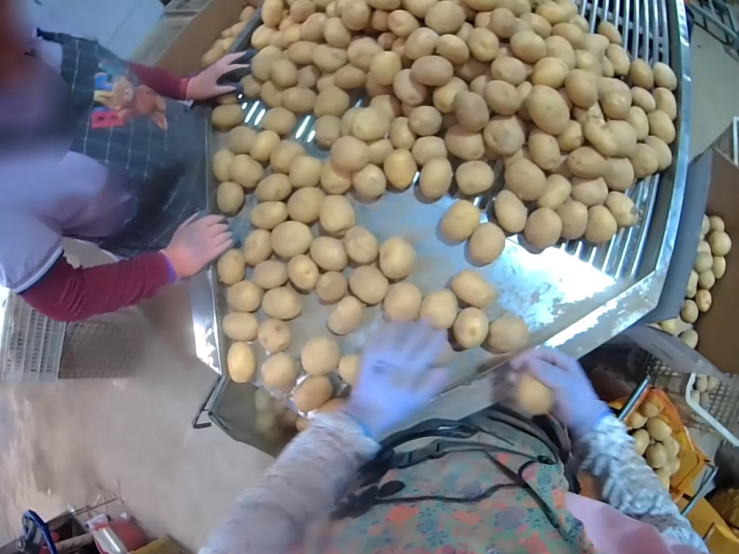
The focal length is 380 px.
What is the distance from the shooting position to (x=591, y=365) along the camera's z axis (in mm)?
1196

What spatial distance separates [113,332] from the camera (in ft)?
4.370

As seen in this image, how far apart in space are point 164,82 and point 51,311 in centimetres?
53.1

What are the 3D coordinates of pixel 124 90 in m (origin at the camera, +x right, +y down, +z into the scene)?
(-0.365, -0.292, 0.435)

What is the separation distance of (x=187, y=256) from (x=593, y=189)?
0.702m

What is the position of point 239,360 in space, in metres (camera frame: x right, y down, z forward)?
(-0.223, 0.146, 0.618)

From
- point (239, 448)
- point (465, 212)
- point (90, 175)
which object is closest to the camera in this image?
point (90, 175)

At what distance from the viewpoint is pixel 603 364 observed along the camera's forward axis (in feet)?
3.746

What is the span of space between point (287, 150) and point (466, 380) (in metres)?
0.505

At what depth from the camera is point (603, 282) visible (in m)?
0.548

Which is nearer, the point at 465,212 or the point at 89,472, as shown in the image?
the point at 465,212

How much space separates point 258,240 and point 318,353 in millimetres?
221

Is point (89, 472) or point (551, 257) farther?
point (89, 472)

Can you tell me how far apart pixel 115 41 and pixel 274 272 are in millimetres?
1329

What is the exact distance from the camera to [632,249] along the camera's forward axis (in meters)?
0.543

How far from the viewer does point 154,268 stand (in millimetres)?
585

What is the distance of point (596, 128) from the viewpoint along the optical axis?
0.469 m

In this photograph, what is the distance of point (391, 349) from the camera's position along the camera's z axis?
20.12 inches

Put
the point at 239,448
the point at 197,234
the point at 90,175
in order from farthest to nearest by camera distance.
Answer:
1. the point at 239,448
2. the point at 197,234
3. the point at 90,175

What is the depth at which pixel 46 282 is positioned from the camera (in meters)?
0.397

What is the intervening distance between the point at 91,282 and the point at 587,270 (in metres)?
0.804

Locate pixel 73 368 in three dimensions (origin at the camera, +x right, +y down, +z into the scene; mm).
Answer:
(-1193, 379, 1151)
